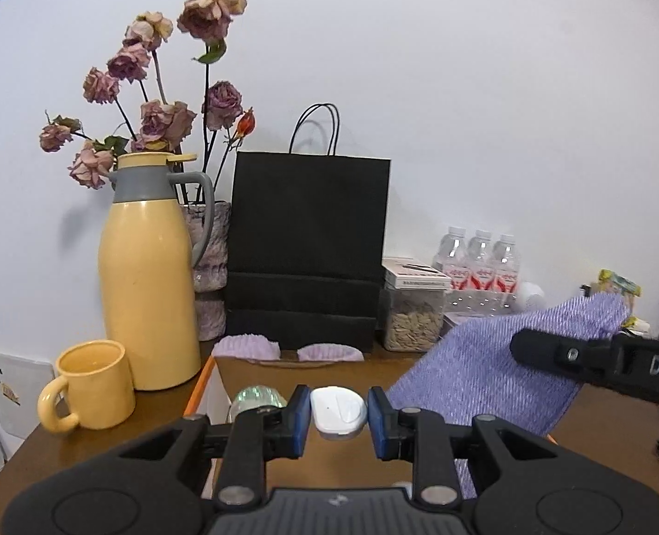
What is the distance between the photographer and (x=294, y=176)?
528mm

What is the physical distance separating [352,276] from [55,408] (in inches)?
18.15

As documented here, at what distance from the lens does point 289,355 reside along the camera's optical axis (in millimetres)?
545

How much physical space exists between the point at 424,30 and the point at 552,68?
12.91 inches

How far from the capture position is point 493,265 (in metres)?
0.644

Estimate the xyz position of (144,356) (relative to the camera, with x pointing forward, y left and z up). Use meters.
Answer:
(0.383, 0.237, -0.106)

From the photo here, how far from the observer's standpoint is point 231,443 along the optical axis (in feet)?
0.249

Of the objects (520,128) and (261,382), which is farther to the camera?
(520,128)

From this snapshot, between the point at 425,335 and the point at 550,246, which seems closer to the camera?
the point at 425,335

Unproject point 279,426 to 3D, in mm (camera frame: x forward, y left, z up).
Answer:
(98, 16, -49)

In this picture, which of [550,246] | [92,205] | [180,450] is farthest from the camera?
[550,246]

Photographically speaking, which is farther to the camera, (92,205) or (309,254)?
(92,205)

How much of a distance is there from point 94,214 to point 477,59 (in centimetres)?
87.1

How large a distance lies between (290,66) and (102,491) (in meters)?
0.690

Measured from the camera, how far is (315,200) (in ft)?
1.751

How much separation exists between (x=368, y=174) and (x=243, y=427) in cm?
48.3

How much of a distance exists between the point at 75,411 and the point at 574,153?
3.389 feet

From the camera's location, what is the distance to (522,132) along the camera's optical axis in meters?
0.624

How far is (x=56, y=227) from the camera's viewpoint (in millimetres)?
606

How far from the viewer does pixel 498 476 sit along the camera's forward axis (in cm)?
5.9

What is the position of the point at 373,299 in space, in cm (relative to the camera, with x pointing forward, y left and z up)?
(55.8, -7.1, -5.1)

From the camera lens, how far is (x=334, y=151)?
24.12 inches

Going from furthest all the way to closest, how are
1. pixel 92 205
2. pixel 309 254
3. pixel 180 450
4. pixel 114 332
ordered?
pixel 92 205 > pixel 309 254 > pixel 114 332 > pixel 180 450
